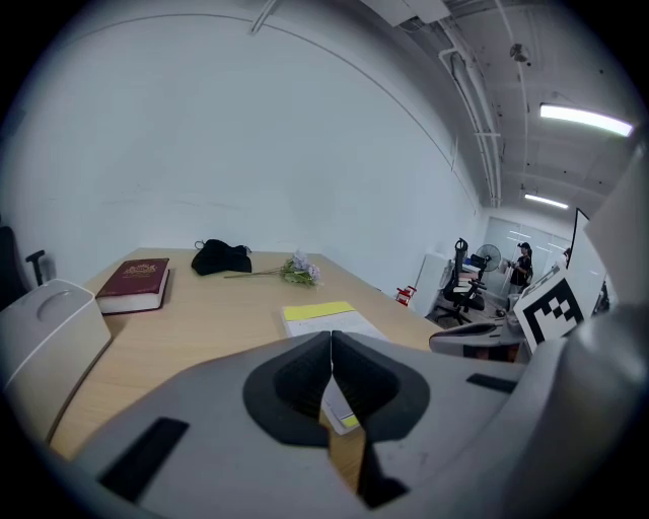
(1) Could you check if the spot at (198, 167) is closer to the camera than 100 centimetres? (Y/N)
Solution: Y
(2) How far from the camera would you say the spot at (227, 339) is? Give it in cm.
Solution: 22 centimetres
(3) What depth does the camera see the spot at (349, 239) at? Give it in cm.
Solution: 105 centimetres
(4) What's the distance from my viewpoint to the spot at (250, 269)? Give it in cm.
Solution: 51 centimetres
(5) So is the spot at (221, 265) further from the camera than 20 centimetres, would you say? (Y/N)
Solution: Y
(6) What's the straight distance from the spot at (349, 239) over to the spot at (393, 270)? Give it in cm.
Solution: 71 centimetres
